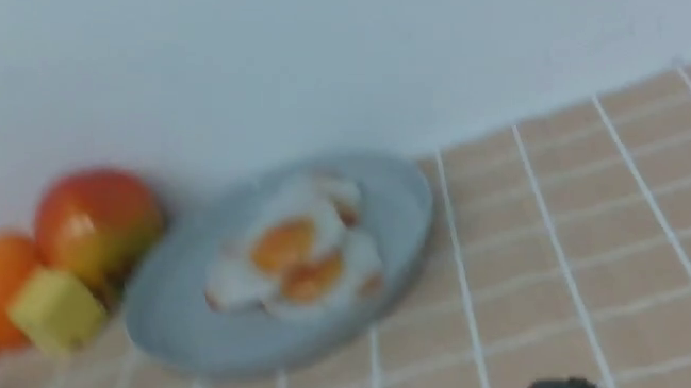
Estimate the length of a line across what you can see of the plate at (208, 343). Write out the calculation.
True size ≈ 18.0 cm
Edge pixels: (142, 349), (429, 186)
Apparent size = √((429 - 142)² + (349 - 186)²) = 330 px
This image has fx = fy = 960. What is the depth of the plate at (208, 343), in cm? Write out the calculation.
Distance from the camera = focal length × true size / apparent size = 960 × 18.0 / 330 = 52.4 cm
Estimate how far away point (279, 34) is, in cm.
57.2
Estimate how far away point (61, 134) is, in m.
0.61
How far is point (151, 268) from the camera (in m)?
0.58
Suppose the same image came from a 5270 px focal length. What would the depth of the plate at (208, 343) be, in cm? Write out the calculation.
Distance from the camera = focal length × true size / apparent size = 5270 × 18.0 / 330 = 287.5 cm
